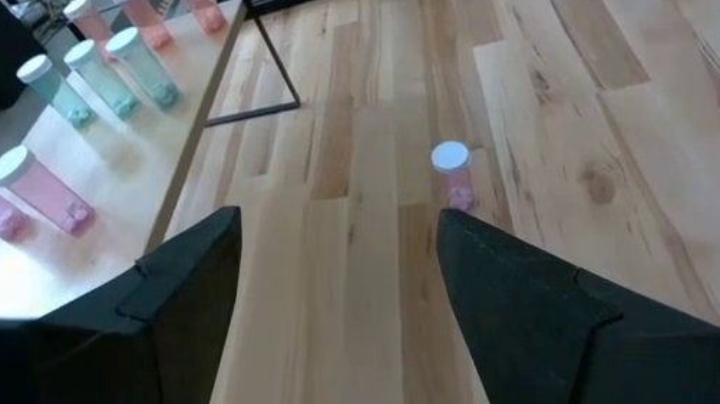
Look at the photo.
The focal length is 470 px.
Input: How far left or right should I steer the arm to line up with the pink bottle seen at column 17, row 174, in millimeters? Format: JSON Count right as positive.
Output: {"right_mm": -182}
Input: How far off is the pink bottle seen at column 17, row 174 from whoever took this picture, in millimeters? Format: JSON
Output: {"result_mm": 274}
